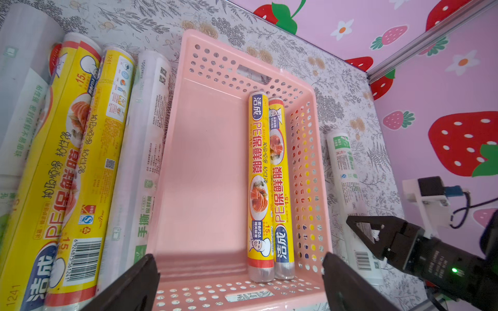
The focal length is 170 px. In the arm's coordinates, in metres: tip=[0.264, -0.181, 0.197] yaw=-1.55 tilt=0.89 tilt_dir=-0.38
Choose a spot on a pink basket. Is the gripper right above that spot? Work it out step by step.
Pink basket: at (198, 238)
Where the gripper would land: (188, 238)
Gap right in the picture: about 0.014 m
Gap up in the picture: about 0.001 m
Picture right, in the arm's axes = (cos(yaw), sin(yaw)) = (cos(-1.55), sin(-1.55)) = (0.021, -1.000)
Picture up, in the arm's axes = (-sin(yaw), cos(yaw)) = (1.000, 0.021)
Move = gap right * picture right + gap up * picture up = 0.014 * (0.021, -1.000) + 0.001 * (1.000, 0.021) = (0.001, -0.014) m
New position = tip + move = (0.264, -0.181) + (0.001, -0.014) = (0.265, -0.195) m
Length of the move = sqrt(0.001^2 + (-0.014)^2) = 0.014 m
Lined up (within 0.02 m)? 0.014 < 0.02, so yes
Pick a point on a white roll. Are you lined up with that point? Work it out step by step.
White roll: at (364, 262)
Where the gripper would land: (188, 238)
Gap right in the picture: about 0.332 m
Gap up in the picture: about -0.049 m
Picture right, in the arm's axes = (cos(yaw), sin(yaw)) = (cos(-1.55), sin(-1.55)) = (0.021, -1.000)
Picture up, in the arm's axes = (-sin(yaw), cos(yaw)) = (1.000, 0.021)
Move = gap right * picture right + gap up * picture up = 0.332 * (0.021, -1.000) + (-0.049) * (1.000, 0.021) = (-0.042, -0.333) m
New position = tip + move = (0.264, -0.181) + (-0.042, -0.333) = (0.222, -0.514) m
Length of the move = sqrt((-0.042)^2 + (-0.333)^2) = 0.336 m
Lined up (within 0.02 m)? 0.336 >= 0.02, so no
